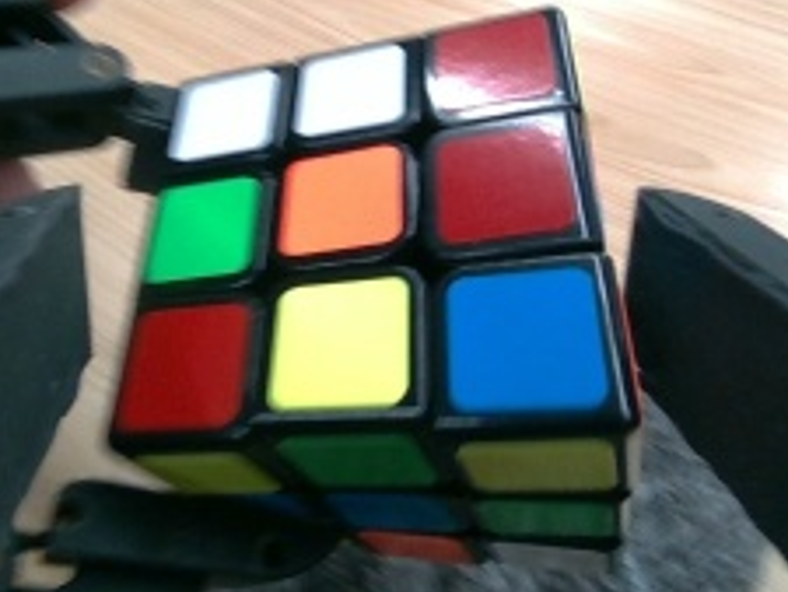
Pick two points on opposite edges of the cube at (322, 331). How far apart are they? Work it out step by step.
Physical size ≈ 5.7 cm
Edge pixels: (125, 371), (616, 272)
Apparent size = sqrt((616 - 125)^2 + (371 - 272)^2) = 501 px
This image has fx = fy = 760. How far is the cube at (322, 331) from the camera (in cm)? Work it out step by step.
Depth = focal length * physical size / apparent size = 760 * 5.7 / 501 = 8.6 cm
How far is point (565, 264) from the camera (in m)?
0.081
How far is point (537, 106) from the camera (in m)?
0.094
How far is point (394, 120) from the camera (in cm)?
11.4
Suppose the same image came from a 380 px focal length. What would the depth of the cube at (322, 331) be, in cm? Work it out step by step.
Depth = focal length * physical size / apparent size = 380 * 5.7 / 501 = 4.3 cm
